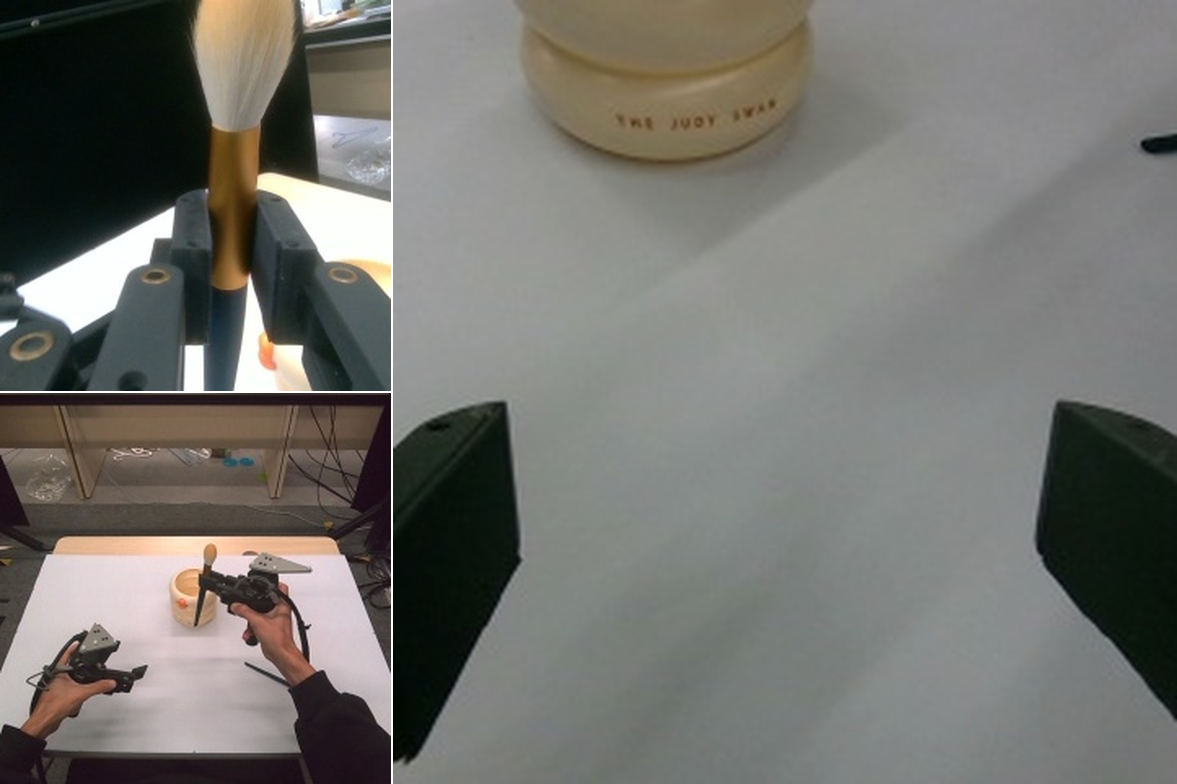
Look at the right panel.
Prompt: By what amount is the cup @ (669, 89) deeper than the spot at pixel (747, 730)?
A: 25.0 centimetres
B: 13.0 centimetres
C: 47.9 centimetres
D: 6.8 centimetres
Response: D: 6.8 centimetres

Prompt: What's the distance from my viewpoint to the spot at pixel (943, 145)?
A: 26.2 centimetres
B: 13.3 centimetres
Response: A: 26.2 centimetres

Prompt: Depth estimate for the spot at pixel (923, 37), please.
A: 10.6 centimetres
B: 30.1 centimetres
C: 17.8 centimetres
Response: B: 30.1 centimetres

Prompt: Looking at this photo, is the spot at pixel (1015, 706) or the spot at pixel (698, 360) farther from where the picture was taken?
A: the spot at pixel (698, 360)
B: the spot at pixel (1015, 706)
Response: A: the spot at pixel (698, 360)

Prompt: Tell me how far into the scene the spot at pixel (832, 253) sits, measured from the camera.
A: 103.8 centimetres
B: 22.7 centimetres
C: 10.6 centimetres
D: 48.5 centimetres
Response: B: 22.7 centimetres

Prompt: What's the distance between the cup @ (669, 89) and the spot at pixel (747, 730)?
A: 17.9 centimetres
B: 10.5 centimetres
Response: A: 17.9 centimetres

